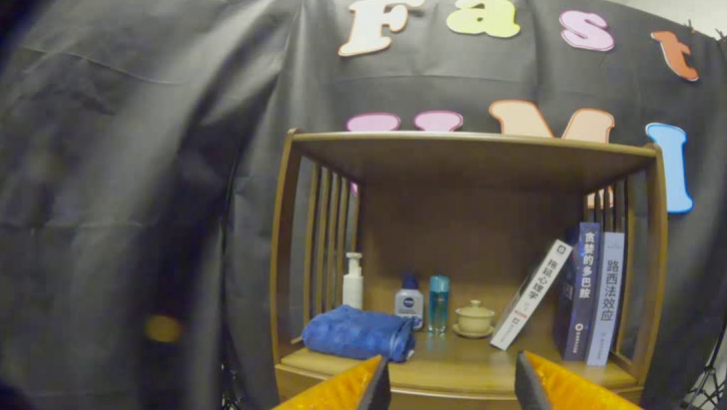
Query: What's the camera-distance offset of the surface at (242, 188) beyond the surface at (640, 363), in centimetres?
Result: 59.2 cm
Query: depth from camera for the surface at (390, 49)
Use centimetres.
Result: 97.5 cm
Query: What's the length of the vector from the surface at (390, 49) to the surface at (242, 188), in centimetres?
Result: 66.8 cm
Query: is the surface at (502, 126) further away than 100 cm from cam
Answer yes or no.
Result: no
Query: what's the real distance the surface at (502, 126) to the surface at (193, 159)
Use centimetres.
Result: 79.8 cm
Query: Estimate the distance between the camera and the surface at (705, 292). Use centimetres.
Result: 54.1 cm
